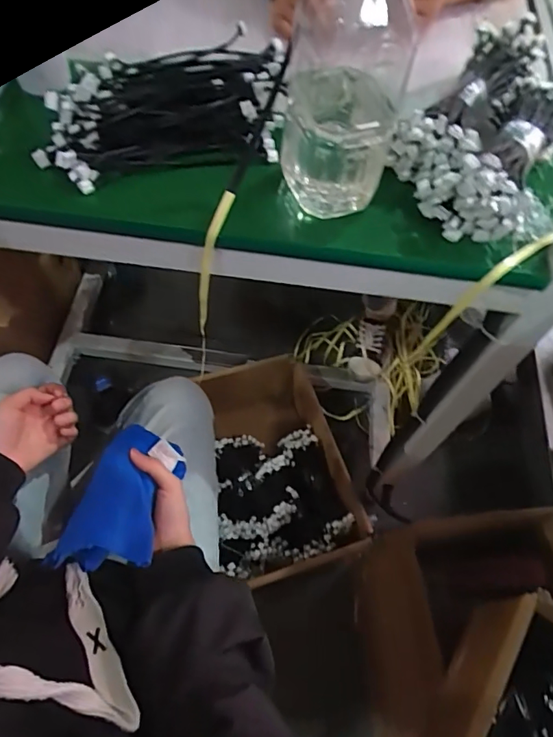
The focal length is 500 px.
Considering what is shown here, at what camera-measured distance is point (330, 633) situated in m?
1.003

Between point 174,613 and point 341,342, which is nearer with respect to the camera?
point 174,613

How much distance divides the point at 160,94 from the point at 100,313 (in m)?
0.974

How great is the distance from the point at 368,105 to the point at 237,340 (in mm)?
909

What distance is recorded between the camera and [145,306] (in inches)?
55.39

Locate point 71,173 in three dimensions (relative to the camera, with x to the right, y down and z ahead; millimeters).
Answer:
(-188, -179, 462)

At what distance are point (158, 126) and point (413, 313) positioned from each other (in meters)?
0.908

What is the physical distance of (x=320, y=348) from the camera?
131.6 cm

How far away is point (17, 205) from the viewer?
0.460m

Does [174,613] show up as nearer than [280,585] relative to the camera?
Yes

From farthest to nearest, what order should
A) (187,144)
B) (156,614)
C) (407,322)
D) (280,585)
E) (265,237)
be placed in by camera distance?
1. (407,322)
2. (280,585)
3. (187,144)
4. (265,237)
5. (156,614)

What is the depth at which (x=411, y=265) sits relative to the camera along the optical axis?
465mm

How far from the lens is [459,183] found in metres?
0.430

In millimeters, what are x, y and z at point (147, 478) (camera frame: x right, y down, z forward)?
(-130, 110, 505)

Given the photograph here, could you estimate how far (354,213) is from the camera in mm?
478

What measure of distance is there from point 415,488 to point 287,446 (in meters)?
0.292

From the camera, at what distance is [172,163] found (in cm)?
49.1

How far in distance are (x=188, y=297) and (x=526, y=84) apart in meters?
1.002

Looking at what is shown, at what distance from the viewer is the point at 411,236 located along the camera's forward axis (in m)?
0.474

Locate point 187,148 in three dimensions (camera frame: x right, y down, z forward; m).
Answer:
(-0.089, -0.222, 0.507)

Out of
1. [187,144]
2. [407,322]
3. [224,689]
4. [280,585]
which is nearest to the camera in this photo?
[224,689]

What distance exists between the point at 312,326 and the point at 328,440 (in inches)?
15.62

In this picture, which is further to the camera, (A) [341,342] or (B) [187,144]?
(A) [341,342]
